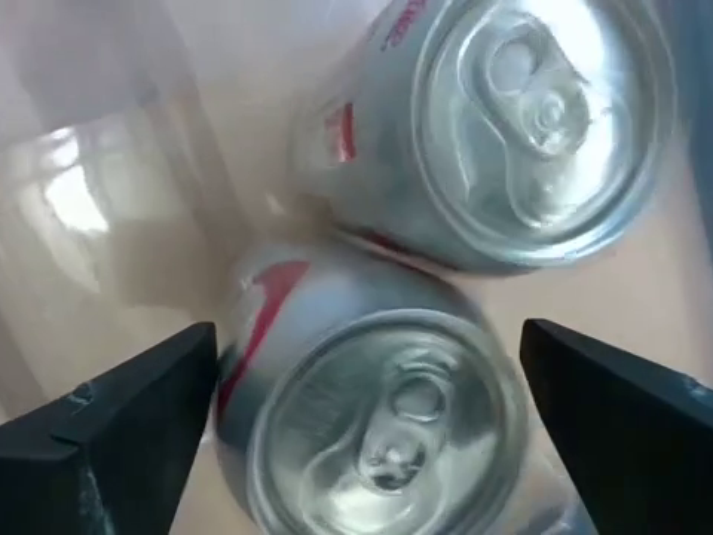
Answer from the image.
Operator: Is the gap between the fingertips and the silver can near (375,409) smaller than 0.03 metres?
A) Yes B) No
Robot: A
